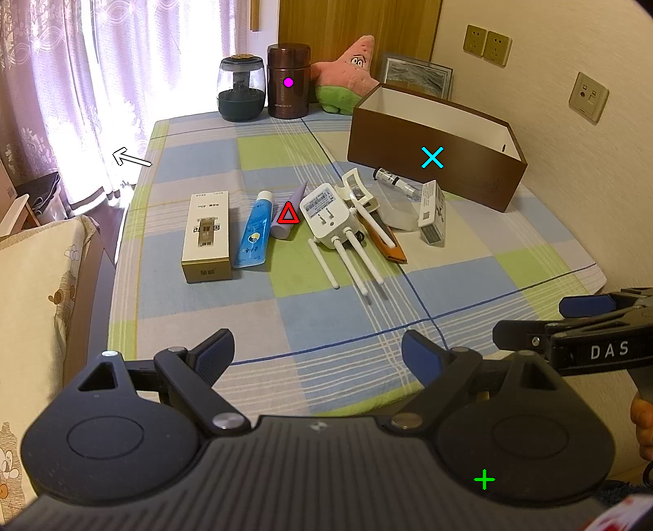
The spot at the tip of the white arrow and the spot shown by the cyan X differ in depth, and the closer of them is the spot shown by the cyan X.
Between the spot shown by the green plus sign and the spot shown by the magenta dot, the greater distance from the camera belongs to the spot shown by the magenta dot.
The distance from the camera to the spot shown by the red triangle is seventeen inches.
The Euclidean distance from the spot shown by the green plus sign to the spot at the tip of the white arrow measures seventy-six inches.
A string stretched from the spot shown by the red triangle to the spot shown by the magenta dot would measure seventeen inches.
